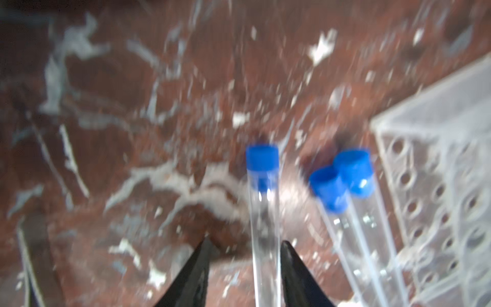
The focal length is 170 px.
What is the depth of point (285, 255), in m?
0.082
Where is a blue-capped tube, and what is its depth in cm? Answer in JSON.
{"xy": [261, 155], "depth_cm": 8.1}
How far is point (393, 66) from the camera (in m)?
0.088
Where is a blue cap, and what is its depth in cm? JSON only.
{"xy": [328, 187], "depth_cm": 8.3}
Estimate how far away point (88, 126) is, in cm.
7.8
